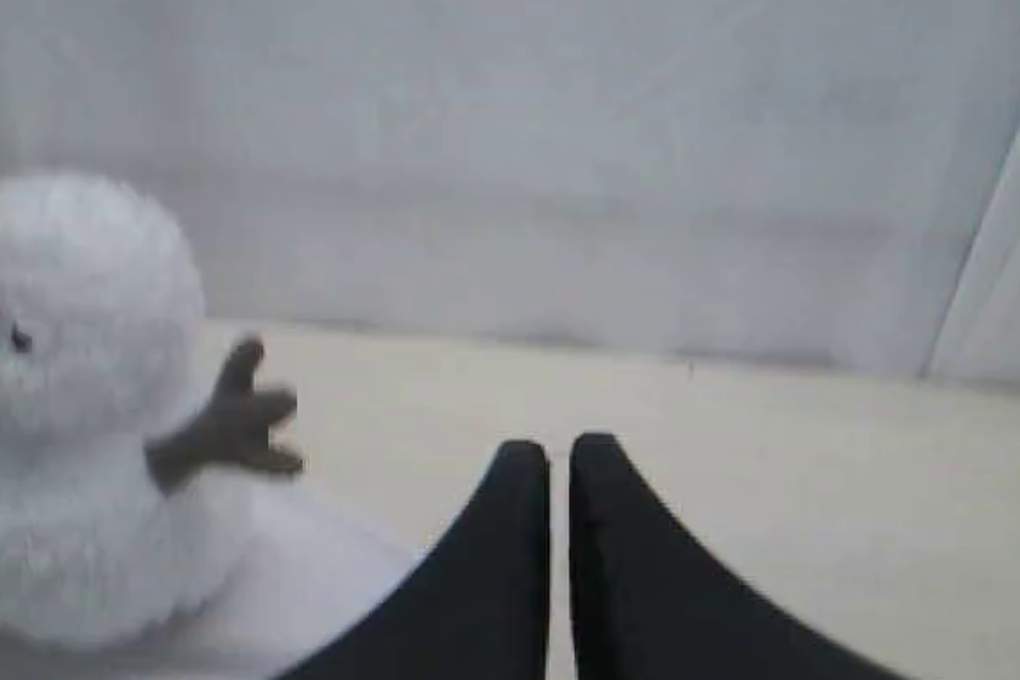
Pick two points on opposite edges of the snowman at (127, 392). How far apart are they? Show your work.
Physical span ≈ 19.1 cm
Edges: (127, 187), (127, 637)
Span in pixels = 637 - 187 = 450 px
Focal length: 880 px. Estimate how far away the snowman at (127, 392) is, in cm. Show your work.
Depth = focal length * physical span / span in pixels = 880 * 19.1 / 450 = 37.4 cm
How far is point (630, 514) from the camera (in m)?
0.092
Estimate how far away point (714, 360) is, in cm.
74.3
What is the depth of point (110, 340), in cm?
34.0
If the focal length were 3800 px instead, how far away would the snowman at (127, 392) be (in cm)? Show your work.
Depth = focal length * physical span / span in pixels = 3800 * 19.1 / 450 = 161.3 cm
